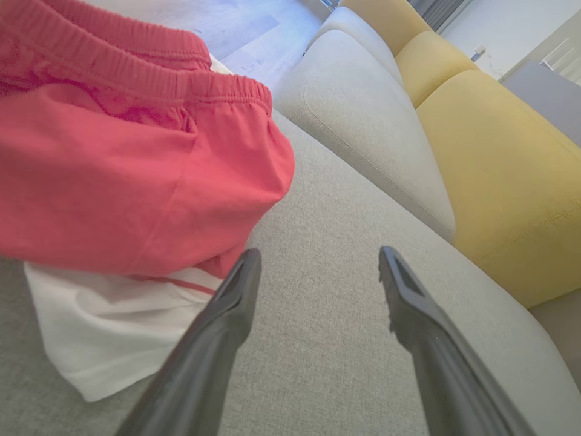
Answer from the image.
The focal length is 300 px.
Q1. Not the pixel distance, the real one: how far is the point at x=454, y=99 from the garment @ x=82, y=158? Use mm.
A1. It's about 1518mm.

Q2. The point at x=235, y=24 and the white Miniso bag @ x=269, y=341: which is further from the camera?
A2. This photo doesn't show any white Miniso bag.

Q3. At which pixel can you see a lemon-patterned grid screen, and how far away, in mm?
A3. I don't see any lemon-patterned grid screen in this image.

